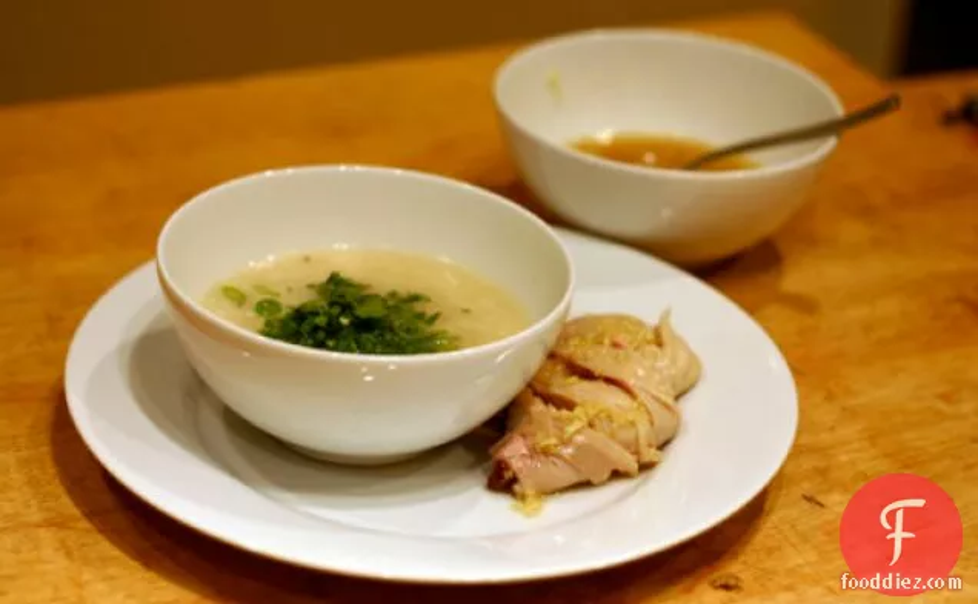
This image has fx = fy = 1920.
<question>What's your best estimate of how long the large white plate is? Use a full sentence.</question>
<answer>Judging from the image, the large white plate is about 9.3 inches long.</answer>
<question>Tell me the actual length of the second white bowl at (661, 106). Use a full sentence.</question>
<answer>Physically, the second white bowl at (661, 106) is about 6.1 inches in length.</answer>
